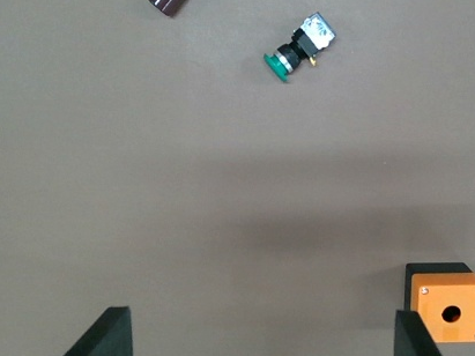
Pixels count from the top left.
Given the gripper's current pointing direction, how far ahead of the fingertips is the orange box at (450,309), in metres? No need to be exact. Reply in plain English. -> 0.34 metres along the approach axis.
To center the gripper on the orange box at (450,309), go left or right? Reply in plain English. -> Right, that's it.
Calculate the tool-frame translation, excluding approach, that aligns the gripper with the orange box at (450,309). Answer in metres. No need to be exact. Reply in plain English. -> Go 0.19 metres right and 0.16 metres down.
